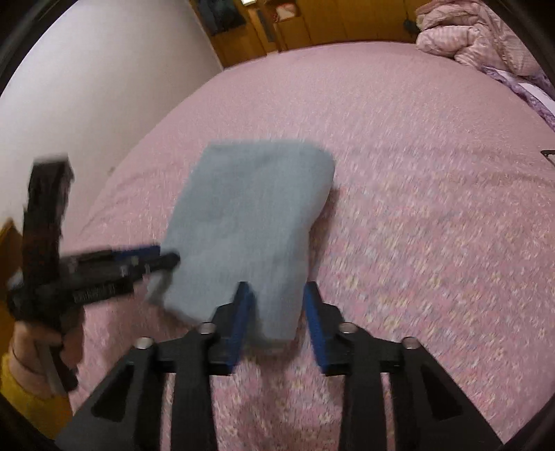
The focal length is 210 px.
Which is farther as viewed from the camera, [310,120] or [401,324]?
[310,120]

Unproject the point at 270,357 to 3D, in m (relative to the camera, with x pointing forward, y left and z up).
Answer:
(0.147, 0.006, -0.098)

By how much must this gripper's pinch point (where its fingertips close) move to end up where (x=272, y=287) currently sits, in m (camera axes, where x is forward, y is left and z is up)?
(0.006, 0.005, 0.001)

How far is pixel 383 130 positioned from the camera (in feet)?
0.90

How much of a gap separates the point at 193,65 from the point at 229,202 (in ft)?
10.27

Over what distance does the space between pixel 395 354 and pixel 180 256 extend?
0.573 feet

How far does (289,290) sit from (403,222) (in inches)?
5.29

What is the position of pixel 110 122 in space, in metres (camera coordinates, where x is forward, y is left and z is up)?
(1.214, 1.447, 0.947)

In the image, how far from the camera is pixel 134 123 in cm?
145.3

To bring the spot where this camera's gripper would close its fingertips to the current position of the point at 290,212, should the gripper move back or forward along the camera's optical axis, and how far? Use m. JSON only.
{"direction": "forward", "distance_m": 0.030}

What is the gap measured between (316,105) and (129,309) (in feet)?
1.58

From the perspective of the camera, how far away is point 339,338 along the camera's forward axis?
0.08 metres

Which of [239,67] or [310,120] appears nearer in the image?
[310,120]

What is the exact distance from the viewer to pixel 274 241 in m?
0.15

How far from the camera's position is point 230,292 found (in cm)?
14.3

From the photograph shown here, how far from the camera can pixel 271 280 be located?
138 mm

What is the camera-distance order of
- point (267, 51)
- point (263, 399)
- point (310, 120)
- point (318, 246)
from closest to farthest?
point (263, 399)
point (318, 246)
point (310, 120)
point (267, 51)

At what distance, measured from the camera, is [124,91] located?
1269 mm

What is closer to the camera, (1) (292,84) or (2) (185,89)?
(1) (292,84)

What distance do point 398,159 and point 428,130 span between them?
0.362ft

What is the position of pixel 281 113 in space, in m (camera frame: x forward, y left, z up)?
(0.397, -0.007, 0.250)

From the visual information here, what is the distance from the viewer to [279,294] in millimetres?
133

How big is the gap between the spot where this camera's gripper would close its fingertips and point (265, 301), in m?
0.01

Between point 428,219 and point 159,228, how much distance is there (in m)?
0.35

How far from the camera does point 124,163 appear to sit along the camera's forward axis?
610 mm

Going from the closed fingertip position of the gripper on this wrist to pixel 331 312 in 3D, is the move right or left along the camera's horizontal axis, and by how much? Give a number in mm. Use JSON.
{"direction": "right", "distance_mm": 25}

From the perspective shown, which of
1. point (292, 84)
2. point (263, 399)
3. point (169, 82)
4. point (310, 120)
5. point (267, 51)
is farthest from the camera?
point (267, 51)
